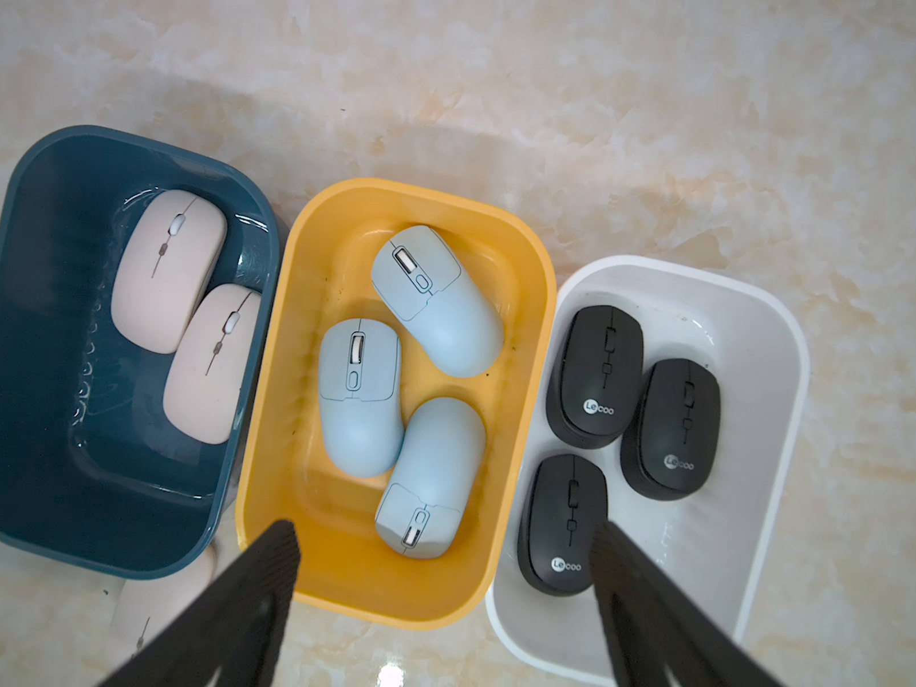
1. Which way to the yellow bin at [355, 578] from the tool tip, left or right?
That's left.
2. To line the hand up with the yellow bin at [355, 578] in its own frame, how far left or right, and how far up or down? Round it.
It's 6 cm left and 16 cm down.
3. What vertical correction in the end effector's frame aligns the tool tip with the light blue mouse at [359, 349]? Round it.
It's 4 cm down in the gripper's frame.
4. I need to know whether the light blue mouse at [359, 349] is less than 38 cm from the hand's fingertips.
yep
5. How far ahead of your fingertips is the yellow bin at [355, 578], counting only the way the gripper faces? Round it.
That'd be 10 cm.
